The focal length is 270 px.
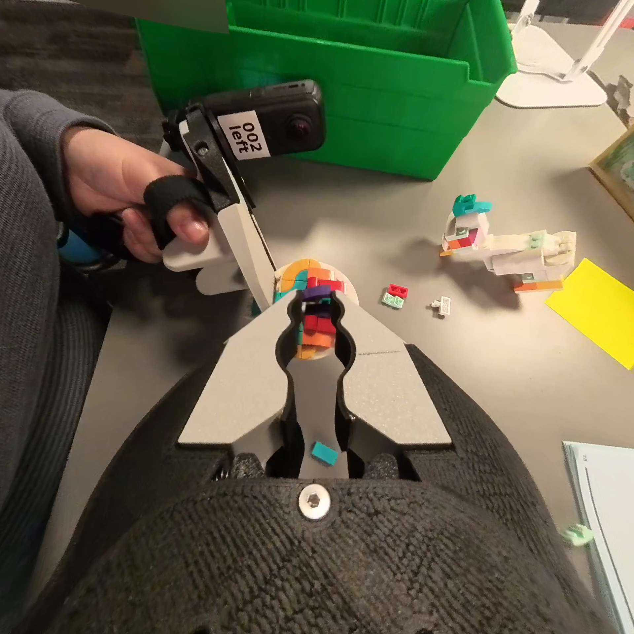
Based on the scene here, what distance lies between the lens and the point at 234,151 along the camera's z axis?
22.7cm

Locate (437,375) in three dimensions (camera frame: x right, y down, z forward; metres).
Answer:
(0.037, 0.018, 0.083)

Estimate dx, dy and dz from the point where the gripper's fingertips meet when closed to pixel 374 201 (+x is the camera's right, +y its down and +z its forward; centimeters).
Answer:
(5.9, -10.4, 11.8)

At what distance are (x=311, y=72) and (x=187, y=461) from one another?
270 mm

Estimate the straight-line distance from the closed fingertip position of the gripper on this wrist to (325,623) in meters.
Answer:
0.129

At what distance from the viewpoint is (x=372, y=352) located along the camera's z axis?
0.300 feet

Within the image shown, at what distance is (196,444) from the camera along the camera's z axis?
6.4 centimetres

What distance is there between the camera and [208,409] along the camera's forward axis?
0.072 m

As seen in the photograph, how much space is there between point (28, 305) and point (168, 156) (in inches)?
8.47

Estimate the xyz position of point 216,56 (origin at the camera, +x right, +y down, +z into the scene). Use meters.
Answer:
(-0.078, -0.202, 0.207)

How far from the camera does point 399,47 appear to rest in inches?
13.01

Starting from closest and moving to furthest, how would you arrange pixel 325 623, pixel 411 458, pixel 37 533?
pixel 325 623 → pixel 411 458 → pixel 37 533

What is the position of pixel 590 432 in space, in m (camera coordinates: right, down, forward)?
(0.197, 0.083, 0.192)

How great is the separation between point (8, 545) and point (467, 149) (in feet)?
1.627

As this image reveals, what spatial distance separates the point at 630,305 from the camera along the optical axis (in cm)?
23.8

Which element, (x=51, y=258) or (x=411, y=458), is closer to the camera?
(x=411, y=458)

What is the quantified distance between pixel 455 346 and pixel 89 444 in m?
0.266

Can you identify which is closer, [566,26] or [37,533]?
[37,533]

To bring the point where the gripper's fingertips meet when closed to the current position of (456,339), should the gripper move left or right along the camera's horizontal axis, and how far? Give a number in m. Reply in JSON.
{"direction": "right", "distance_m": 0.113}

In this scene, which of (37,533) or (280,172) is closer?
(37,533)

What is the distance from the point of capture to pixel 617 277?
25.0 centimetres

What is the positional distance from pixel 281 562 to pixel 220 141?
0.210m

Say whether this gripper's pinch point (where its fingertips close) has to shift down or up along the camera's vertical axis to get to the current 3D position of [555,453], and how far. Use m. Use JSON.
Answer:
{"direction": "down", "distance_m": 0.108}

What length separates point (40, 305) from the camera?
145mm

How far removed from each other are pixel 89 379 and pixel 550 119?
0.580 m

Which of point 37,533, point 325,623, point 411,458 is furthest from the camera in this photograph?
point 37,533

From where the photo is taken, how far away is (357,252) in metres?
0.244
